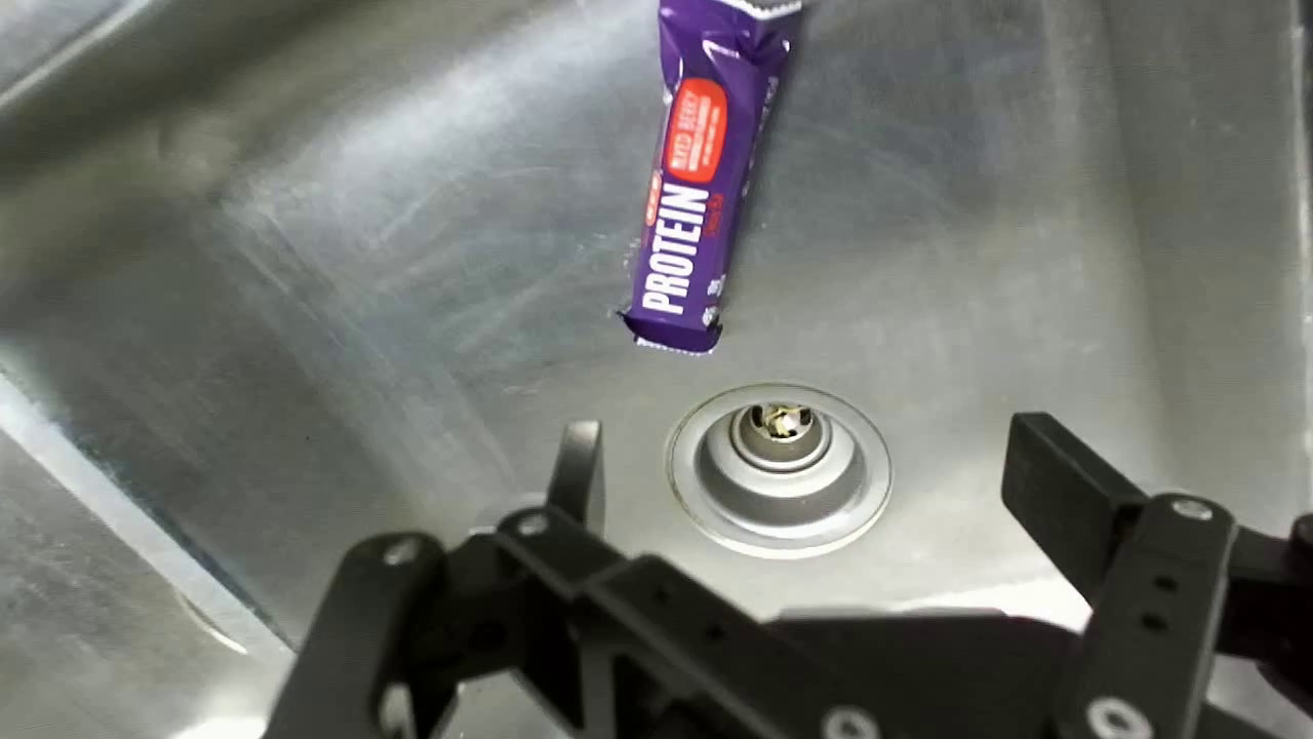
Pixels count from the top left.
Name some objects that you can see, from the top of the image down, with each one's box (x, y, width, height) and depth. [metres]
1. purple protein bar: [621, 0, 180, 354], 0.266 m
2. metal sink drain: [668, 384, 223, 174], 0.420 m

